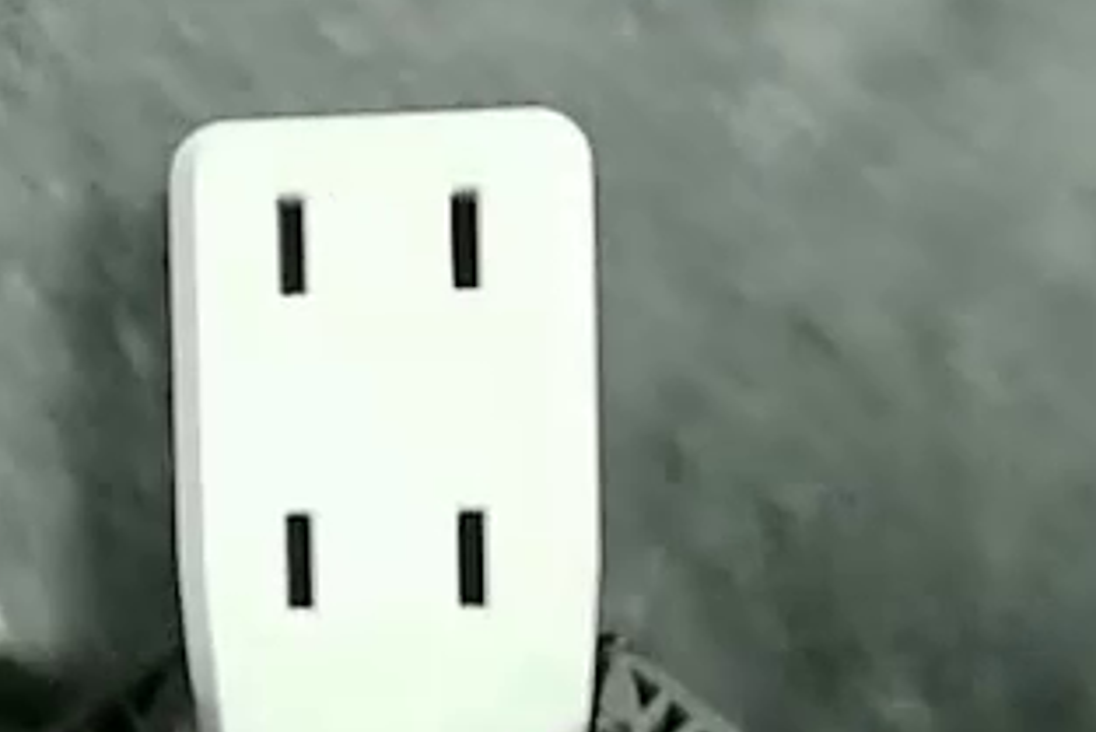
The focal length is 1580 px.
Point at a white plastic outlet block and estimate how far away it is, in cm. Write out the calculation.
Position in the image: (386, 376)
Opposite edges: (176, 467), (596, 457)
Size in pixels = sqrt((596 - 176)^2 + (467 - 457)^2) = 420 px
Real size ≈ 2.9 cm
Depth = focal length * real size / size in pixels = 1580 * 2.9 / 420 = 10.9 cm
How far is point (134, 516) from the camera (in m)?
0.14
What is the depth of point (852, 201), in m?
0.12
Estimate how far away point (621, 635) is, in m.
0.13
